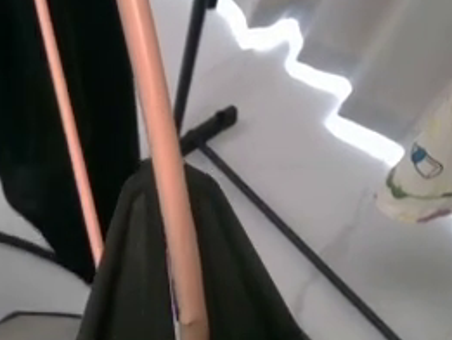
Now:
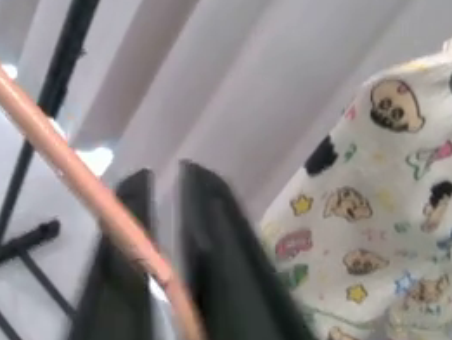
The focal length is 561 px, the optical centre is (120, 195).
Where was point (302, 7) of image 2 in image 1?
out of view
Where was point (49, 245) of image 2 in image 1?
[227, 132]
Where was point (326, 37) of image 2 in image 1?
out of view
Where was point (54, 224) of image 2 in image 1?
[231, 111]
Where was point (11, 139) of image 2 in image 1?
[180, 29]
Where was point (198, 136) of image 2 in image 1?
out of view
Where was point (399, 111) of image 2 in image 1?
out of view
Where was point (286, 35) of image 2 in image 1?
out of view
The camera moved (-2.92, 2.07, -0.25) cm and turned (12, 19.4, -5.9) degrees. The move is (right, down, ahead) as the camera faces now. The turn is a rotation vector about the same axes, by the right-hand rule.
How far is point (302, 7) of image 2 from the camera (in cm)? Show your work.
Match in image 1: out of view, so can't triangulate
Depth: about 100.5 cm
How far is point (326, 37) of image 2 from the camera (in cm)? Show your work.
Match in image 1: out of view, so can't triangulate
Depth: about 98.8 cm
